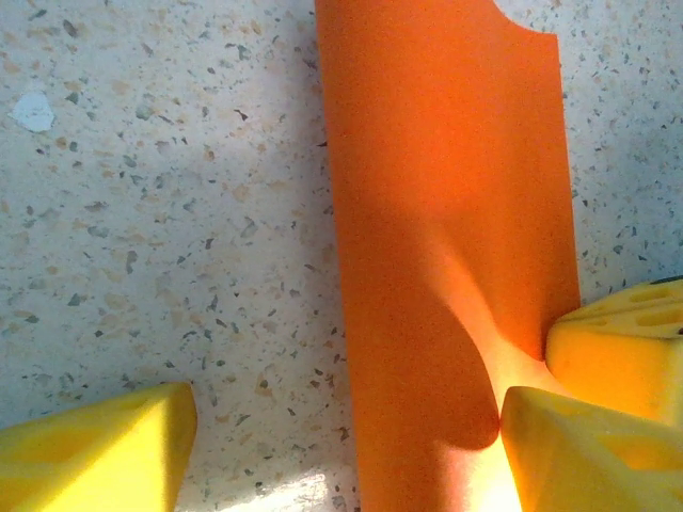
**Measure the sideways offset of the orange paper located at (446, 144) from the jaws. No need to be exact. Answer in a sentence.**
To be in line with the orange paper, the fingertips should slide 24 mm to the right.

**how much further does the gripper need to advance to be level with the orange paper
No need to be exact. Answer in a sentence.**
Measured along the approach axis, the fingertips are short of the orange paper by 35 mm.

**gripper cam: up or down to line up with the orange paper? Answer in a sentence.**
For pointing at the orange paper, the required shift in the wrist image is up.

